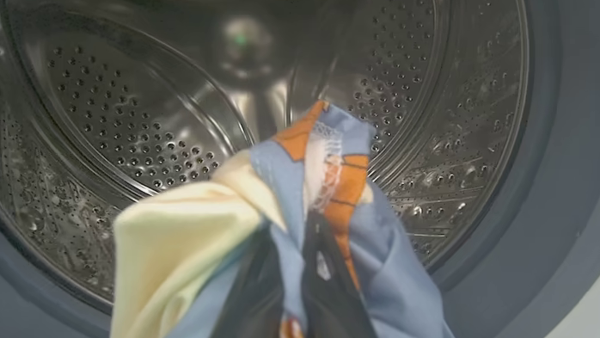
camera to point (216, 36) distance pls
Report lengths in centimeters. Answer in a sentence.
The camera sees point (216, 36) at a depth of 44.2 cm.
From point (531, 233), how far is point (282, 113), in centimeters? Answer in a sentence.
A string stretched from point (531, 233) to point (282, 113) would measure 31.3 cm.
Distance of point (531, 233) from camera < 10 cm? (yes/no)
no
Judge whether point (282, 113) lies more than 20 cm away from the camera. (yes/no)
yes
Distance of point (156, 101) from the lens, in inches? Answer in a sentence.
From the viewpoint of this photo, point (156, 101) is 18.0 in away.
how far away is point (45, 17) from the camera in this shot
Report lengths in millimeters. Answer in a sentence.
Point (45, 17) appears at a camera distance of 387 mm.
